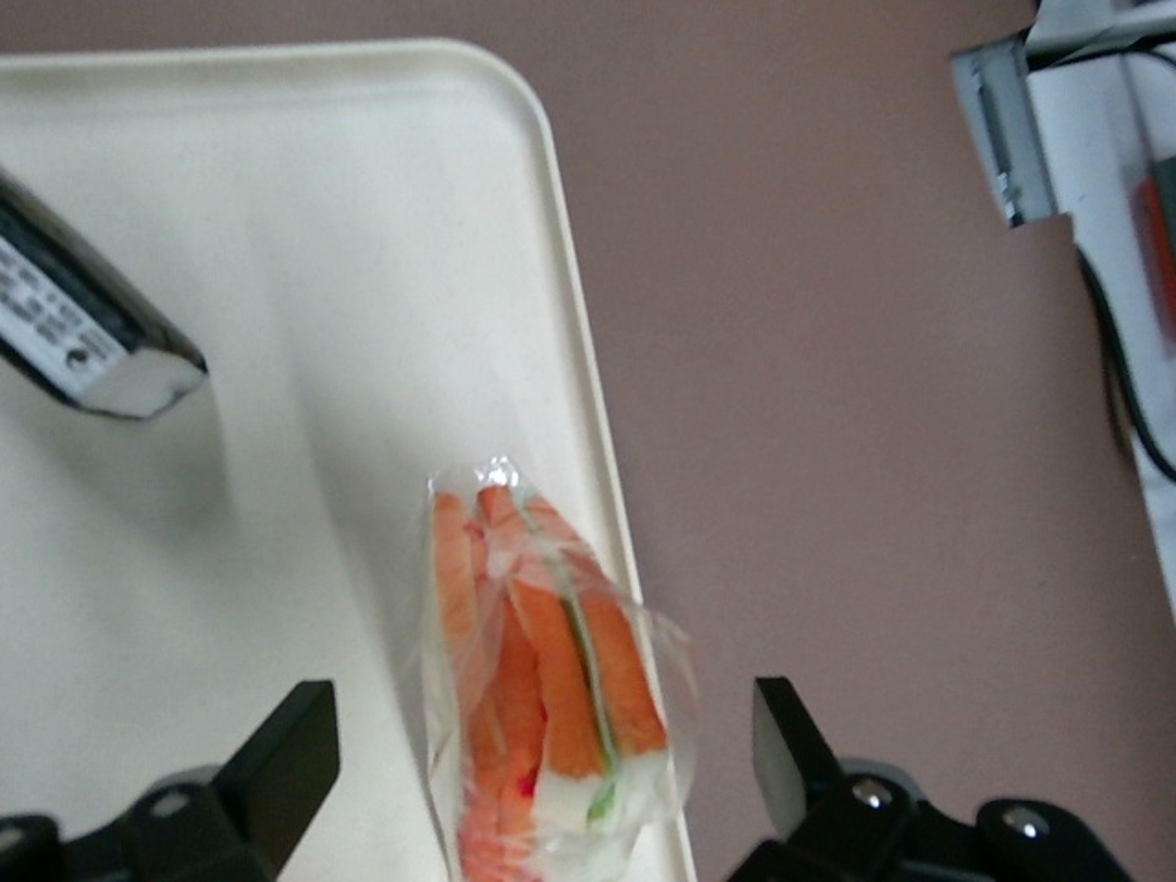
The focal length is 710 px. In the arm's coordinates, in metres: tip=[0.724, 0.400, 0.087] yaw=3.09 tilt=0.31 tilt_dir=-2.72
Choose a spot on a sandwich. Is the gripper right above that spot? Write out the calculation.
Sandwich: pixel (544, 691)
Where the gripper would land: (551, 685)
Offset right in the image: about -0.003 m
Offset up in the image: about 0.001 m
Image right, in the arm's axes = (cos(yaw), sin(yaw)) = (cos(3.09), sin(3.09)) = (-0.999, 0.052)
Image up, in the arm's axes = (-sin(yaw), cos(yaw)) = (-0.052, -0.999)
Move = offset right * image right + offset up * image up = -0.003 * (-0.999, 0.052) + 0.001 * (-0.052, -0.999) = (0.003, -0.001) m
Goal = tip + move = (0.724, 0.400) + (0.003, -0.001) = (0.727, 0.399) m
Length of the move = sqrt(0.003^2 + (-0.001)^2) = 0.003 m
Lined up (within 0.02 m)? 0.003 < 0.02, so yes
